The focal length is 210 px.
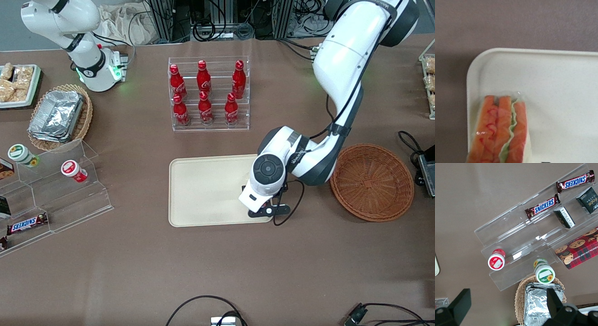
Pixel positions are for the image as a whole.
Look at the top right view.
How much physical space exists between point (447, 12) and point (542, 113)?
14.7 centimetres

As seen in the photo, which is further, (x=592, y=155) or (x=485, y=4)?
(x=592, y=155)

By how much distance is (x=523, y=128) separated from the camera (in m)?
0.182

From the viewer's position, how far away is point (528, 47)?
219mm

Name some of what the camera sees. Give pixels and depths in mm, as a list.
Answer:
- sandwich [498, 151]: 161 mm

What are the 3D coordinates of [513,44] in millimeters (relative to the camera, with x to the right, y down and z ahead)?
(-4, -38, 219)

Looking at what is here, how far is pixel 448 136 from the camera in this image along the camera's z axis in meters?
0.240

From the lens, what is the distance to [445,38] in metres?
0.220

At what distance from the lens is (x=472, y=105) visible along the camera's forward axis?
0.226m

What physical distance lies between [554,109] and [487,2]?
0.431 ft

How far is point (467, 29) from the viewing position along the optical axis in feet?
0.716

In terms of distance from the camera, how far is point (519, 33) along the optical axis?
0.711 feet

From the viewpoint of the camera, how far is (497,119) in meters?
0.197

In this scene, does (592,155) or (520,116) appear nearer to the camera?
(520,116)

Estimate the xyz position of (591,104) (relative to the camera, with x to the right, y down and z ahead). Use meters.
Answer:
(0.081, 0.025, 0.225)

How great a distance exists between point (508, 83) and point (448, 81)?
0.067m

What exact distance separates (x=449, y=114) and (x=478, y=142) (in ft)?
0.269
